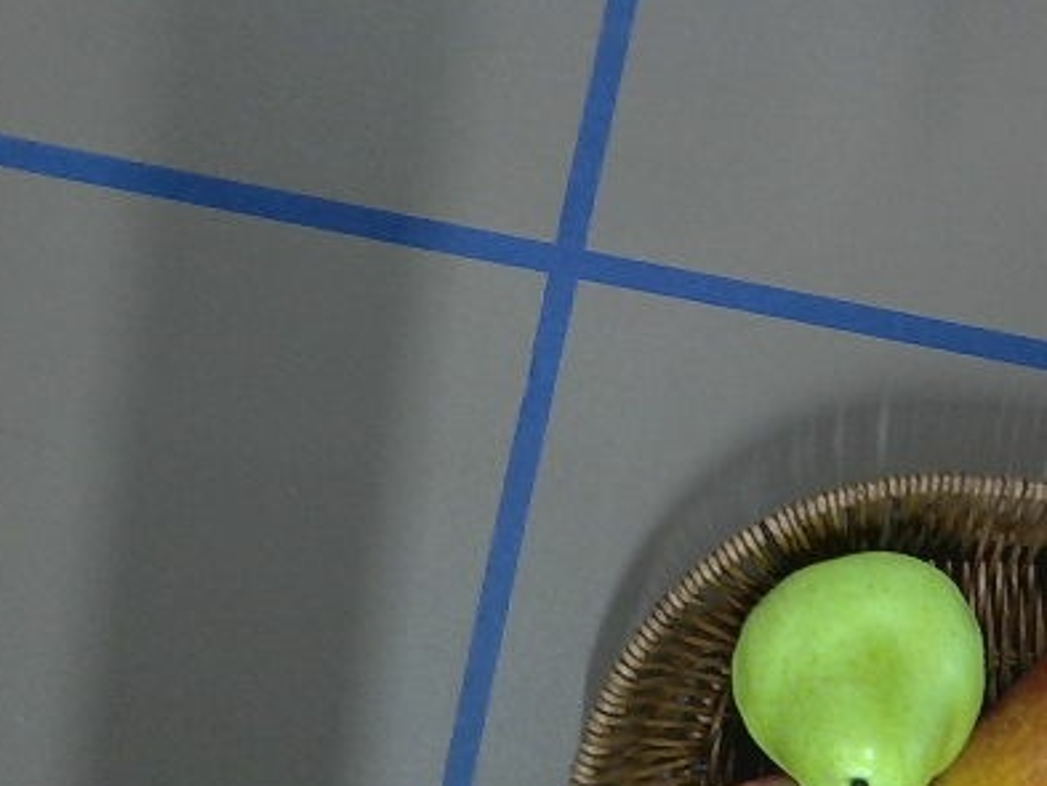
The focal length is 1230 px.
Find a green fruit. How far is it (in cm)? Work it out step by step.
Location: (861, 646)
Edges: (766, 751), (965, 604)
Size in the image = √((965 − 766)² + (751 − 604)²) = 247 px
Real size ≈ 7.2 cm
Depth = focal length × real size ÷ size in the image = 1230 × 7.2 ÷ 247 = 35.9 cm
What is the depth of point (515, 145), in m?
0.404
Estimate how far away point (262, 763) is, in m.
0.411
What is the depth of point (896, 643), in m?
0.348
